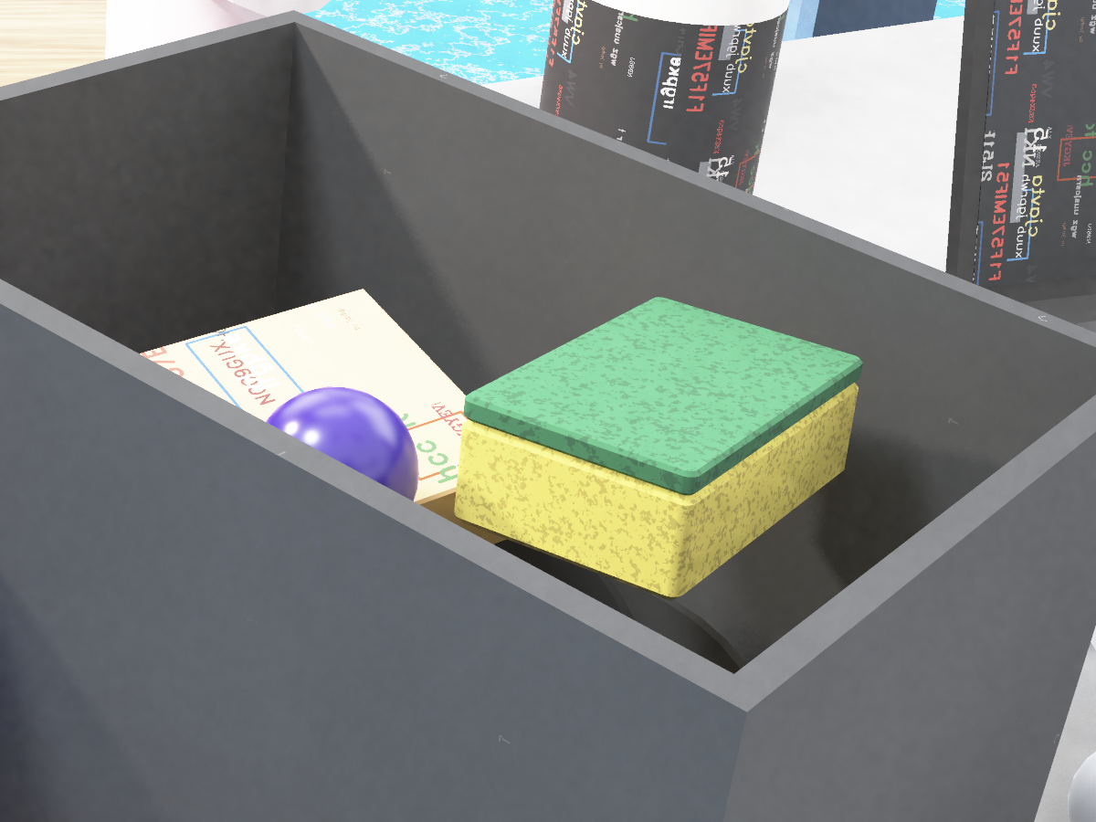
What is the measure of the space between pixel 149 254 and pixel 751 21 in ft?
0.81

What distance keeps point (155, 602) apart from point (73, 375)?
0.05 metres

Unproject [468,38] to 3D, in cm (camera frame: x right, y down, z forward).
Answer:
(-12.3, -57.2, 318.1)

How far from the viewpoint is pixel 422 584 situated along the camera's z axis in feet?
1.33

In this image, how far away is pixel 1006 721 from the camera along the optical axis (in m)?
0.51

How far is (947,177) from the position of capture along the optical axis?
1.07m

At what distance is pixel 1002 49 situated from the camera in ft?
2.87

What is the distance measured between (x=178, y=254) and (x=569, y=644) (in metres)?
0.30

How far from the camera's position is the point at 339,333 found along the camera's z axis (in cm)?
56.1

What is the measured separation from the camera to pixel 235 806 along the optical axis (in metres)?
0.47

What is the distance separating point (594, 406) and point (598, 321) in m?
0.12

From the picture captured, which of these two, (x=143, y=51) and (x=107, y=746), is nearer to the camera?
(x=107, y=746)

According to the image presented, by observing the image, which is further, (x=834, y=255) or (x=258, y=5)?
(x=258, y=5)

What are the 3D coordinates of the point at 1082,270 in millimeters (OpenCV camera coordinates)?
(240, -63, 927)

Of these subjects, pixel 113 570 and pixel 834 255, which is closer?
pixel 113 570

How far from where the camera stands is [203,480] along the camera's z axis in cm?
43.8

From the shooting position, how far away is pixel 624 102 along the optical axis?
759 millimetres
